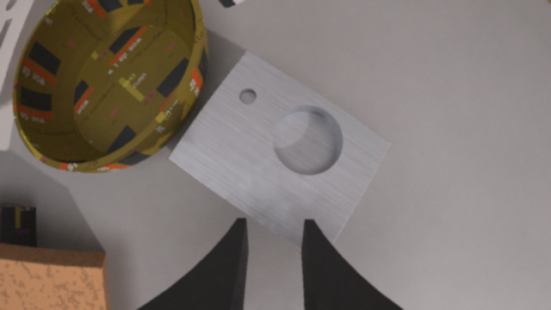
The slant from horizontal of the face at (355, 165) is 0 degrees.
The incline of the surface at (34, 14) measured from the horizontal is 90 degrees.
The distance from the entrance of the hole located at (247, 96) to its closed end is 0.5 centimeters.
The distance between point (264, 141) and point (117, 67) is 12.8 centimeters.
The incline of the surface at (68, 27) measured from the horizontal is 81 degrees.
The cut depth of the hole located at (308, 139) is 1.1 centimeters.
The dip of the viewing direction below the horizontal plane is 81 degrees.
